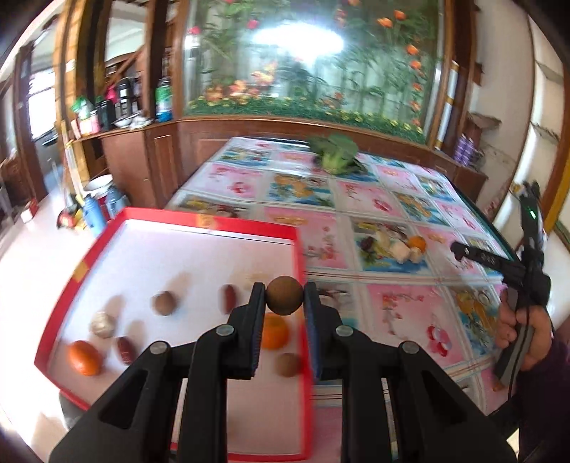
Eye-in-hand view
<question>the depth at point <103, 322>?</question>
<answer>14.5 cm</answer>
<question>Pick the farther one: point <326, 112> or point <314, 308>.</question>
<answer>point <326, 112></answer>
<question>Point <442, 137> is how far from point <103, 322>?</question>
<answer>200.2 cm</answer>
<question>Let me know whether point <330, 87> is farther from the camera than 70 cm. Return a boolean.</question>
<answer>true</answer>
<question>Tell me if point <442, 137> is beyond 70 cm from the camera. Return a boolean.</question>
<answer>true</answer>
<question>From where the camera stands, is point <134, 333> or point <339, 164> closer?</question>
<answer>point <134, 333></answer>
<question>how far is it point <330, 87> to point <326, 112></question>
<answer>17.2 cm</answer>
